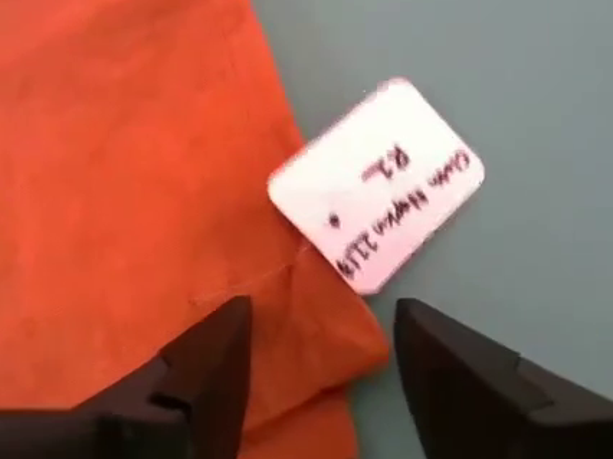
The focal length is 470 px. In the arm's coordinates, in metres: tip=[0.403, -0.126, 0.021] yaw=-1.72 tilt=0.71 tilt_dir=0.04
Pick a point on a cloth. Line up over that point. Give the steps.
Cloth: pixel (53, 128)
Where the gripper would land: (328, 316)
Gap right in the image: about -0.073 m
Gap up in the image: about 0.052 m
Image right, in the arm's axes = (cos(yaw), sin(yaw)) = (cos(-1.72), sin(-1.72)) = (-0.149, -0.989)
Image up, in the arm's axes = (-sin(yaw), cos(yaw)) = (0.989, -0.149)
Move = gap right * image right + gap up * image up = -0.073 * (-0.149, -0.989) + 0.052 * (0.989, -0.149) = (0.062, 0.064) m
New position = tip + move = (0.403, -0.126) + (0.062, 0.064) = (0.465, -0.062) m
Distance to move = sqrt(0.062^2 + 0.064^2) = 0.089 m
Lined up already (within 0.02 m)? 0.089 >= 0.02, so no
